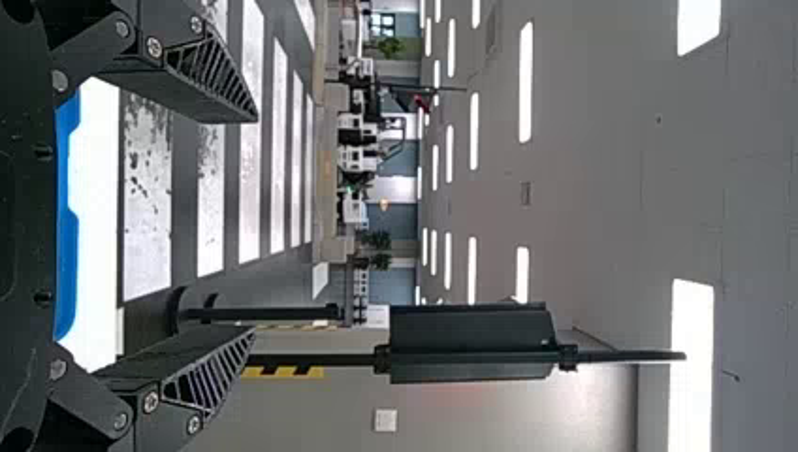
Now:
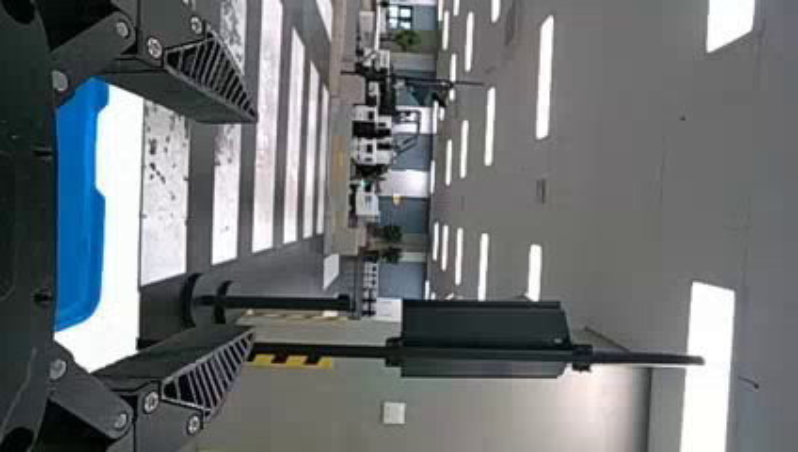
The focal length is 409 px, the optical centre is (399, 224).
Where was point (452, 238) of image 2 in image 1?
[441, 242]
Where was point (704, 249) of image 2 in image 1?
[684, 247]
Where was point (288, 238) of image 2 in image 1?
[276, 248]
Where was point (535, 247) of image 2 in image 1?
[522, 249]
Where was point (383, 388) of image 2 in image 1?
[373, 396]
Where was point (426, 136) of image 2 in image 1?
[412, 142]
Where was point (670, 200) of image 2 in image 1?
[650, 200]
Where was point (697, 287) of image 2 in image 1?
[678, 284]
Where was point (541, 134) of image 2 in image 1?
[523, 138]
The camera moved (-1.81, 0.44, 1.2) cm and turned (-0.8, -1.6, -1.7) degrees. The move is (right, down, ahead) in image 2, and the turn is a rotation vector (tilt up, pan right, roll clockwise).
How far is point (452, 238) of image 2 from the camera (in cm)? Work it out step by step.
In image 1: (441, 242)
Lens distortion: small
Corrected for the turn = (441, 242) rotated by (0.8, 1.6, 1.7) degrees = (452, 238)
Shift in x = 452 − 452 = 0 px, too small to triangulate
Depth ≈ 954.0 cm
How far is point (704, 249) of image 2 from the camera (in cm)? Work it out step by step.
In image 1: (684, 247)
Lens distortion: small
Corrected for the turn = (684, 247) rotated by (0.8, 1.6, 1.7) degrees = (700, 250)
Shift in x = 700 − 704 = -4 px, too small to triangulate
Depth ≈ 206.5 cm
